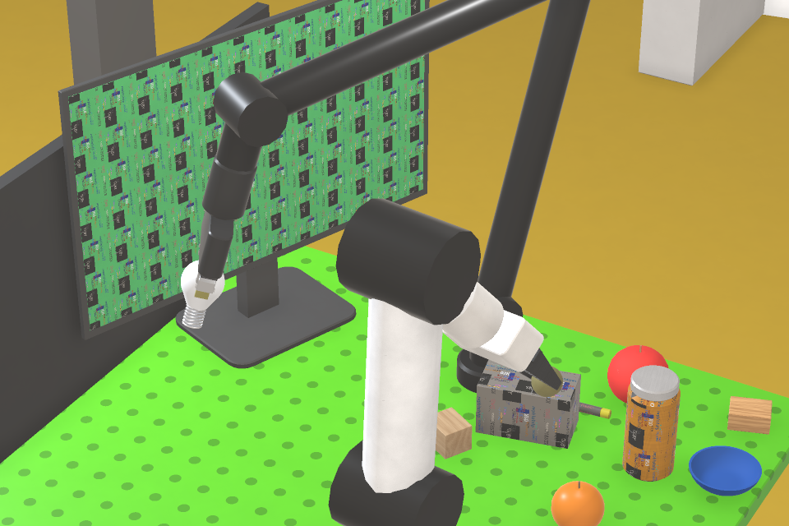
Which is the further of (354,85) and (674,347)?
(674,347)

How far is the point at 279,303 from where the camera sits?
2.986 meters

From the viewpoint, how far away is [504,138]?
16.431 ft

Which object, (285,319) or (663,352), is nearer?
(285,319)

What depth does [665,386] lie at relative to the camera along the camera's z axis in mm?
2589

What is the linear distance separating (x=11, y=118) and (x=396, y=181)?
2.283 m

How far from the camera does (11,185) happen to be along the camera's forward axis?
2544mm

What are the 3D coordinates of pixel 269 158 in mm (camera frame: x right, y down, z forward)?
(-171, -143, 2834)

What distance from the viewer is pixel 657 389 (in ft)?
8.479

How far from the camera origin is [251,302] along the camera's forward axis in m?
2.945

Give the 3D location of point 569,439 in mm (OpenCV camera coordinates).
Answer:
(228, 230, 2712)

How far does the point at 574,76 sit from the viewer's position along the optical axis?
17.324ft

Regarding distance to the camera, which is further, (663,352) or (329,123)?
(663,352)

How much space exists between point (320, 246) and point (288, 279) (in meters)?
1.554

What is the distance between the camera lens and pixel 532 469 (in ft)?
8.788

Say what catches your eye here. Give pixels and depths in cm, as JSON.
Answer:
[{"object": "block", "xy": [452, 434], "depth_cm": 268.1}]

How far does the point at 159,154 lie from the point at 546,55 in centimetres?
51.9

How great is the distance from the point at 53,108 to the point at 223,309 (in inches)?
89.93
